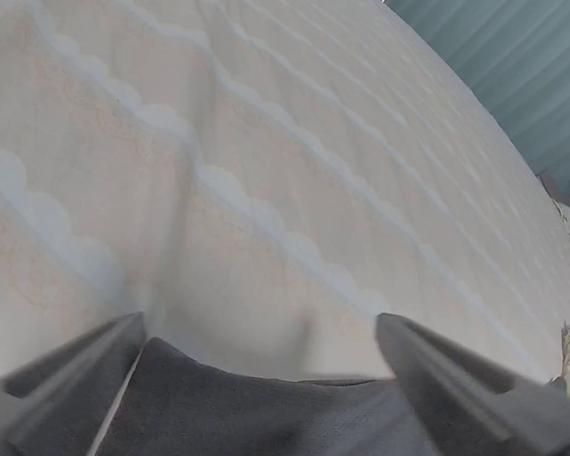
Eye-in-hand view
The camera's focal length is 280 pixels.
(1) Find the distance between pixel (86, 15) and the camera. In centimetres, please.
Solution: Depth: 13.4 cm.
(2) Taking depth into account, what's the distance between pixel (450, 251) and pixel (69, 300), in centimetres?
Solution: That's roughly 29.3 cm.
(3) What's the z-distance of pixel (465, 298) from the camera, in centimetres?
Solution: 24.3 cm or so.
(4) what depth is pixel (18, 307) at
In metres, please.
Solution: Roughly 0.075 m.
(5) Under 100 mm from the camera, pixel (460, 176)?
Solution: No.
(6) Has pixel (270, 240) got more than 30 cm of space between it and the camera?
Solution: No.
